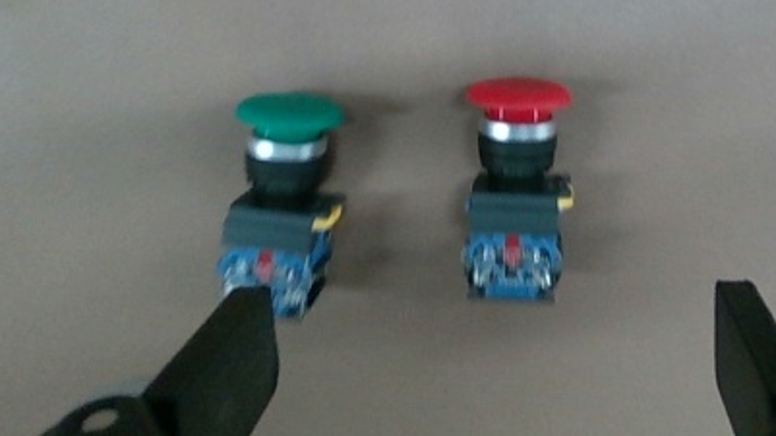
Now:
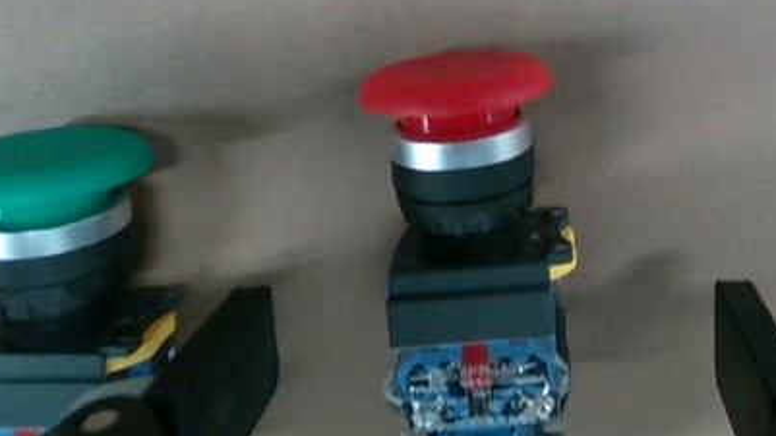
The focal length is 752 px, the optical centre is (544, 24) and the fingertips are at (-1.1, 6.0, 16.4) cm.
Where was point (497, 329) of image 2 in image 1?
[526, 229]
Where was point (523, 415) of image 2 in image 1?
[534, 280]
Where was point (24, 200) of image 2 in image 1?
[282, 127]
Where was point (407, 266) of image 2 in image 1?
[480, 189]
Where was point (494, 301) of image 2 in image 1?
[526, 214]
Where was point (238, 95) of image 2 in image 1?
[389, 88]
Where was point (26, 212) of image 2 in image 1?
[279, 134]
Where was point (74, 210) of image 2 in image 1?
[303, 137]
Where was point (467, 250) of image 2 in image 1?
[515, 185]
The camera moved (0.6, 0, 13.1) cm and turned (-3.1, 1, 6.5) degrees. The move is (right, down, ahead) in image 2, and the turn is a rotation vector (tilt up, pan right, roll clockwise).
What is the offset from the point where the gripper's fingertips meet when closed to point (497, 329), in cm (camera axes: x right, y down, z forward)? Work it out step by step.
Same point in image 1: (526, 229)
Lens distortion: small
With the camera's turn undone = (526, 229) rotated by (3.1, -1, -6.5) degrees = (534, 187)
Parallax in y = 187 - 329 = -142 px
Pixels from centre = 187 - 24 = 163 px
Depth = (focal length * move down - pixels from centre * move ahead) / parallax = (752 * 0 - 163 * 13.1) / (-142) = (0 - 2135.3) / (-142) = -2135.3 / (-142) = 15.0 cm
Right of the camera = (x - centre x) * depth / focal length = (497 - 544) * 15.0 / 752 = -0.9 cm
Down from the camera = (y - centre y) * depth / focal length = (329 - 24) * 15.0 / 752 = 6.1 cm
From the fingertips = (right, down, depth) - fingertips = (-0.9, 6.1, 15.0) - (-1.1, 6.0, 16.4) = (0.2, 0.1, -1.4) cm
Between the fingers? yes
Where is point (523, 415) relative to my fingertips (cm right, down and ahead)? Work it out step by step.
Same point in image 1: (534, 280)
Lens distortion: small
With the camera's turn undone = (534, 280) rotated by (3.1, -1, -6.5) degrees = (547, 236)
Parallax in y = 236 - 415 = -179 px
Pixels from centre = 236 - 24 = 212 px
Depth = (focal length * move down - pixels from centre * move ahead) / parallax = (752 * 0 - 212 * 13.1) / (-179) = (0 - 2777.2) / (-179) = -2777.2 / (-179) = 15.5 cm
Right of the camera = (x - centre x) * depth / focal length = (523 - 544) * 15.5 / 752 = -0.4 cm
Down from the camera = (y - centre y) * depth / focal length = (415 - 24) * 15.5 / 752 = 8.1 cm
From the fingertips = (right, down, depth) - fingertips = (-0.4, 8.1, 15.5) - (-1.1, 6.0, 16.4) = (0.7, 2.1, -0.9) cm
Between the fingers? no
